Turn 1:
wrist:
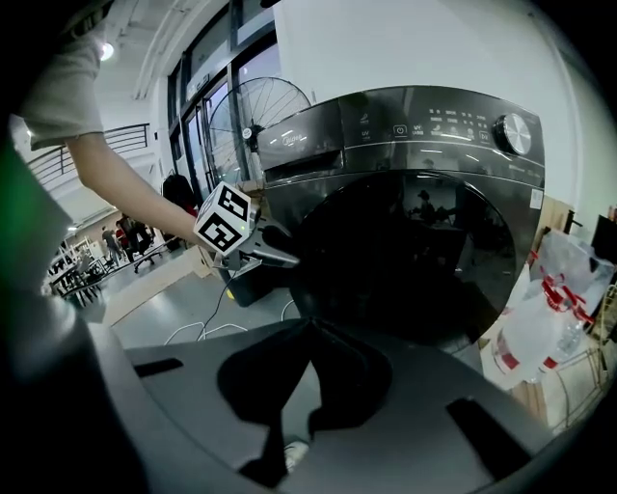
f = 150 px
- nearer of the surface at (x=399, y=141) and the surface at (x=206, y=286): The surface at (x=399, y=141).
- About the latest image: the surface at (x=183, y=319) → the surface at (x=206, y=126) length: 2.75 m.
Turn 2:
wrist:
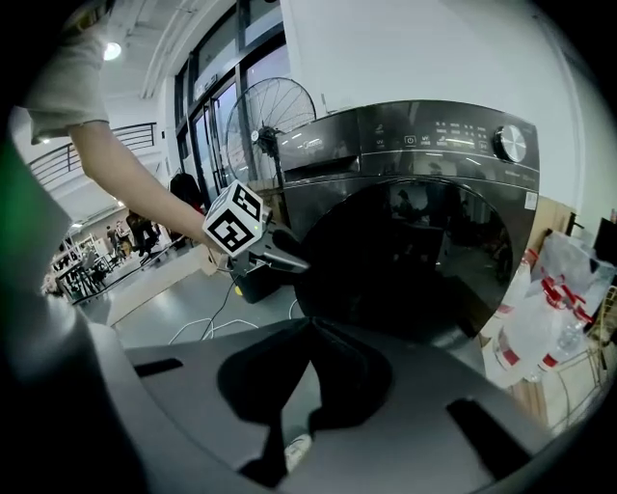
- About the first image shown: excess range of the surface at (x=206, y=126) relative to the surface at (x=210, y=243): 1.47 m.
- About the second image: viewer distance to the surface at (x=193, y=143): 2.13 m.
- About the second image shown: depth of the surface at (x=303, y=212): 0.37 m.
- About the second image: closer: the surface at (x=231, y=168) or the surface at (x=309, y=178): The surface at (x=309, y=178).
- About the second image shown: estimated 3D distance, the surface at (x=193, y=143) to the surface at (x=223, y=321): 3.45 m.
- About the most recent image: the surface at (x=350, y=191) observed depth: 0.28 m.
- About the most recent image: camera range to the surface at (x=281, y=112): 0.96 m.
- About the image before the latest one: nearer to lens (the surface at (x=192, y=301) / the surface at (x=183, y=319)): The surface at (x=183, y=319).
